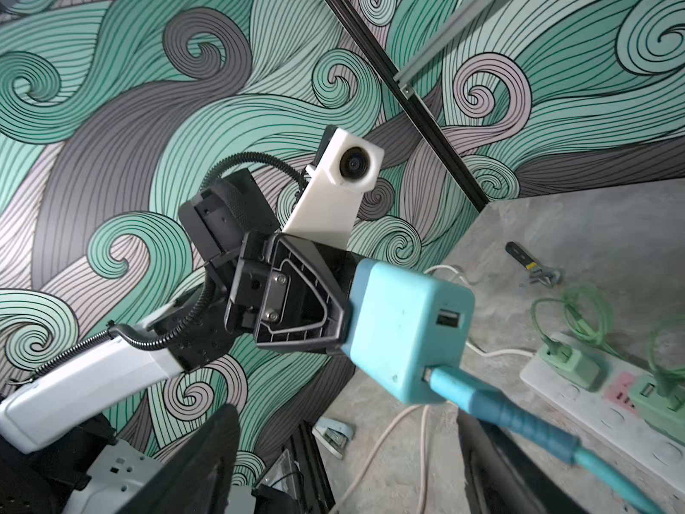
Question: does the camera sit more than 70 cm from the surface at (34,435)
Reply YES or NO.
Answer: NO.

